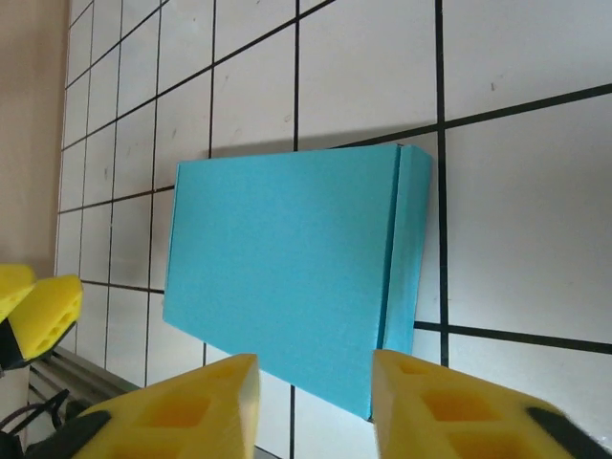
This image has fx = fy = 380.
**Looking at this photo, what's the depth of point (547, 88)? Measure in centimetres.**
15.9

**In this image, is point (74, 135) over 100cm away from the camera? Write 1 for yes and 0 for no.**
0

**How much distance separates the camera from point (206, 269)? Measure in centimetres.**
26.5

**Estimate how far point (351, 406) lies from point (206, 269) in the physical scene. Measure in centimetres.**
13.8

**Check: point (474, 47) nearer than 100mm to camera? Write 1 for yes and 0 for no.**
0

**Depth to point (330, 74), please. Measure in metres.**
0.239

